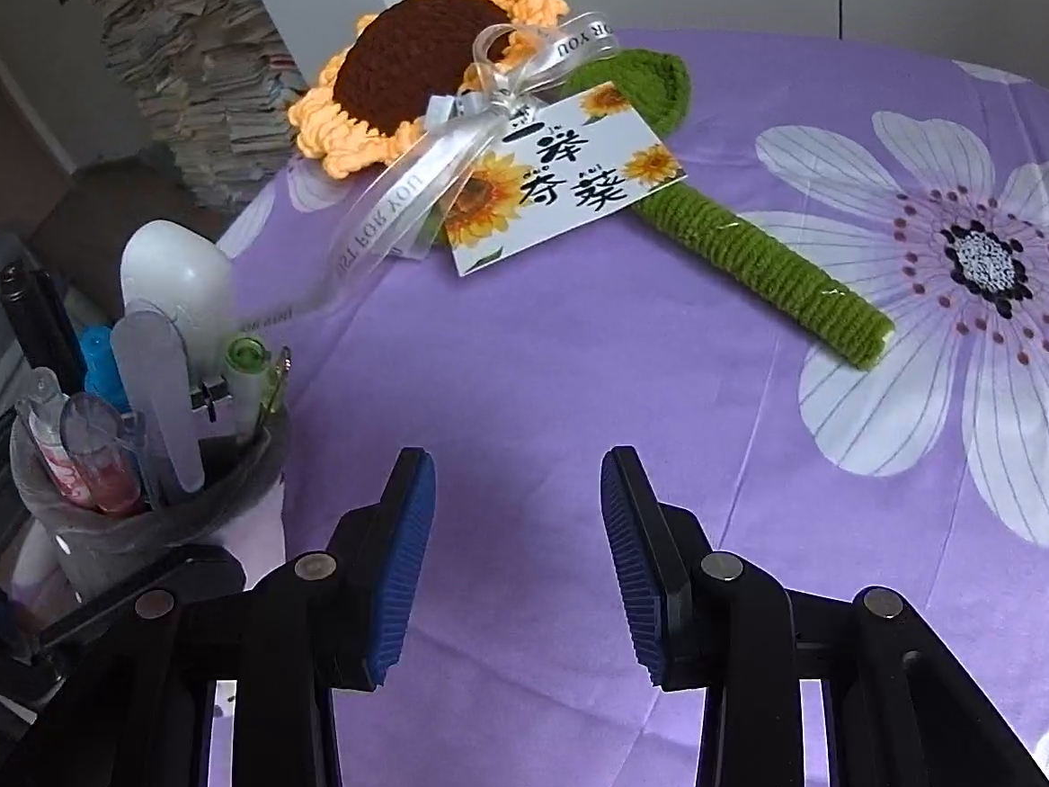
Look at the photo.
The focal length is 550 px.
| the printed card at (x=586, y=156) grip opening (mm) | 104 |
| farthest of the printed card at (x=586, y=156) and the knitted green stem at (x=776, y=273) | printed card |
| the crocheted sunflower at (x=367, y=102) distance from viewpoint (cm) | 31.9 |
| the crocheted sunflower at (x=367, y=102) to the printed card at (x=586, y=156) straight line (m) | 0.155 |
